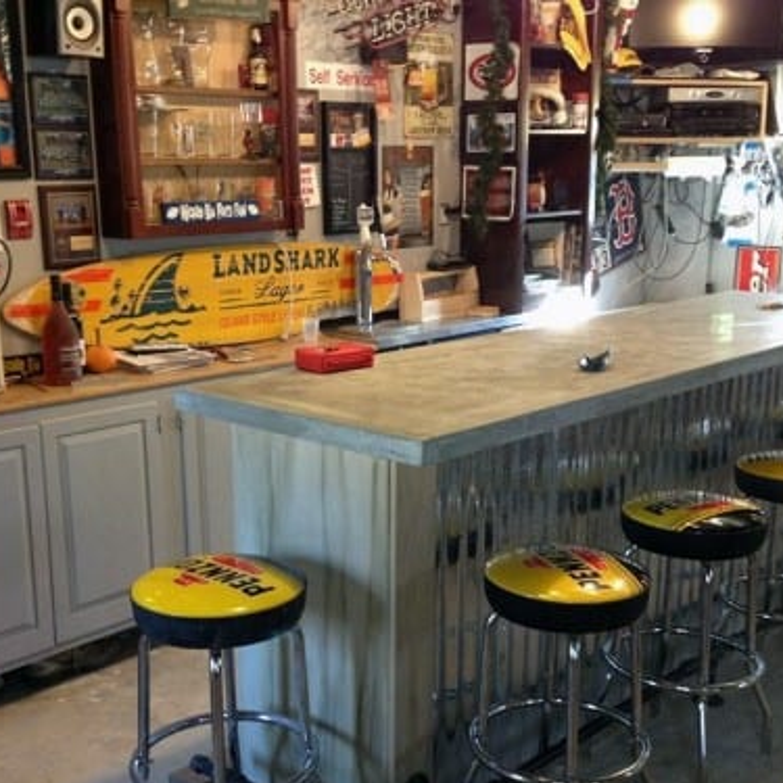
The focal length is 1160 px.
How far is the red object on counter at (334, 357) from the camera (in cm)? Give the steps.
Opposite edges: (293, 361), (375, 353)
Real size ≈ 19.7 cm
Apparent size = sqrt((375 - 293)^2 + (361 - 353)^2) = 82 px
Distance from the camera = focal length * real size / apparent size = 1160 * 19.7 / 82 = 278.7 cm
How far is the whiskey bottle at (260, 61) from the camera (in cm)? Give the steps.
Opposite edges: (256, 25), (259, 90)
Real size ≈ 22.2 cm
Apparent size = sqrt((259 - 256)^2 + (90 - 25)^2) = 65 px
Distance from the camera = focal length * real size / apparent size = 1160 * 22.2 / 65 = 396.2 cm
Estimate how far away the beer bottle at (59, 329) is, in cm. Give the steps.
Opposite edges: (58, 274), (64, 385)
Real size ≈ 32.8 cm
Apparent size = sqrt((64 - 58)^2 + (385 - 274)^2) = 111 px
Distance from the camera = focal length * real size / apparent size = 1160 * 32.8 / 111 = 342.8 cm
